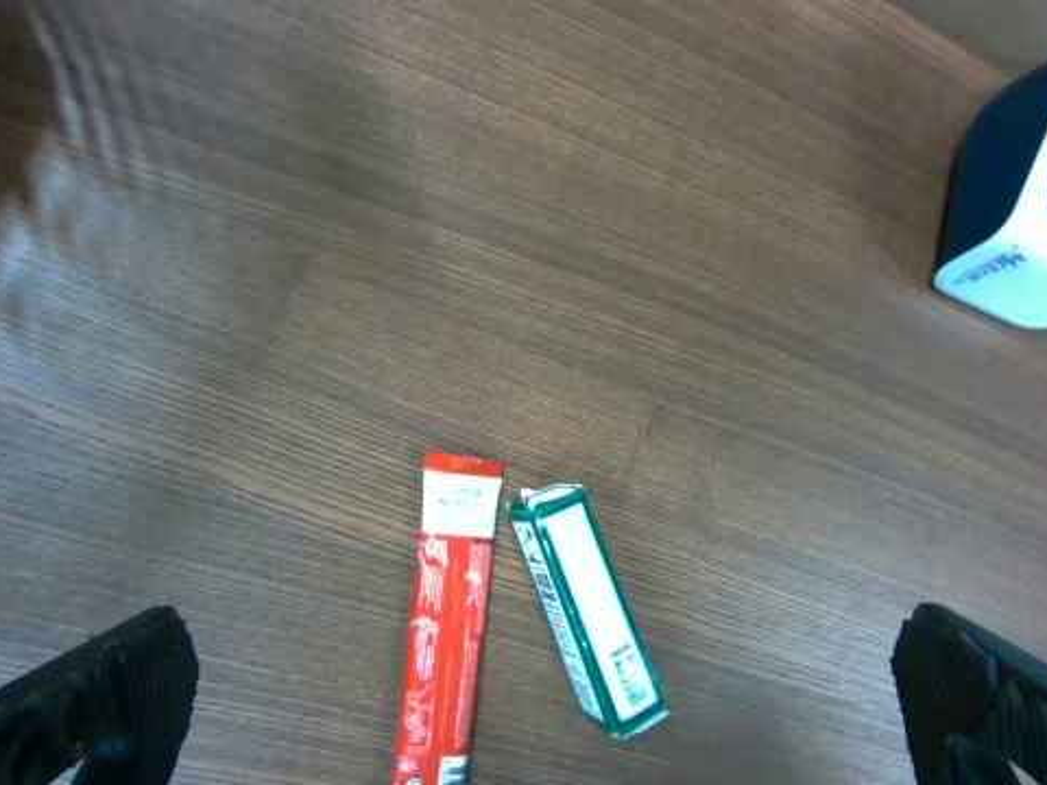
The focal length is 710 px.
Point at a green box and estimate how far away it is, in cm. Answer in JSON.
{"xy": [607, 661], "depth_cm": 26.8}
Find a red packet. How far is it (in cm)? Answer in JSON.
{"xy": [463, 480], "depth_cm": 28.9}
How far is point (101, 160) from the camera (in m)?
0.275
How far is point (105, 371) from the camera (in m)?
0.265
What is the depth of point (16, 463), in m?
0.252
